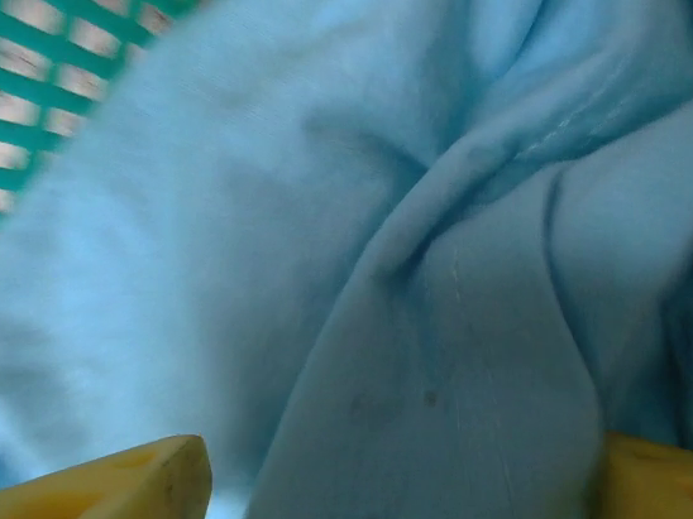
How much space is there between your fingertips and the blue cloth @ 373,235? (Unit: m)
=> about 0.042 m
